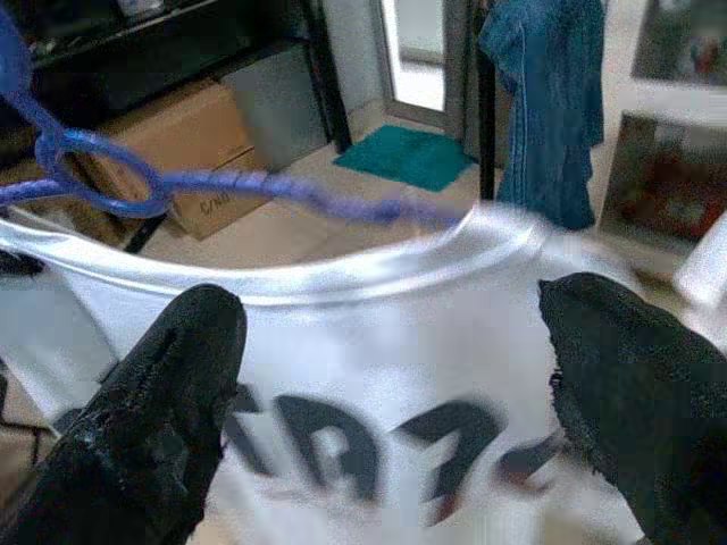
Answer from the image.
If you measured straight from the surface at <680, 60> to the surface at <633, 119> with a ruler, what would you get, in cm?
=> Approx. 12.3 centimetres.
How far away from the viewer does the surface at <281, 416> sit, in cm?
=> Approx. 22.6 centimetres.
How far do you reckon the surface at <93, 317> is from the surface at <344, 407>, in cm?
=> Approx. 12.8 centimetres.
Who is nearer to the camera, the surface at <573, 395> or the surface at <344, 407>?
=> The surface at <573, 395>.
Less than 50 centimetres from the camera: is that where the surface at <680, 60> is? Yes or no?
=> No.
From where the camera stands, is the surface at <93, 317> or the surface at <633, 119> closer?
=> The surface at <93, 317>.
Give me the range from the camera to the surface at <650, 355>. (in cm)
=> Approx. 7.0 centimetres.
